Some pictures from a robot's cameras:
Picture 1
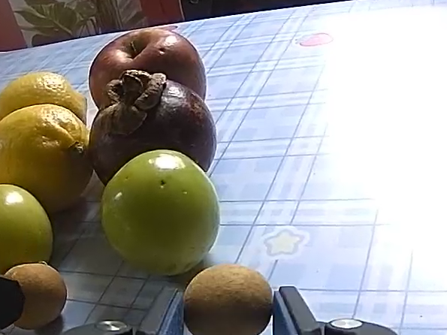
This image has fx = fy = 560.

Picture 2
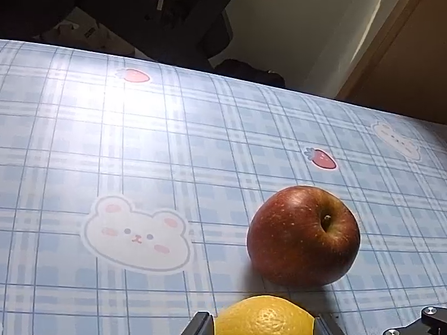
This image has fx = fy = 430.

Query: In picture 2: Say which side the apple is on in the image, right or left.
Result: right
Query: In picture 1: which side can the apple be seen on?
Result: left
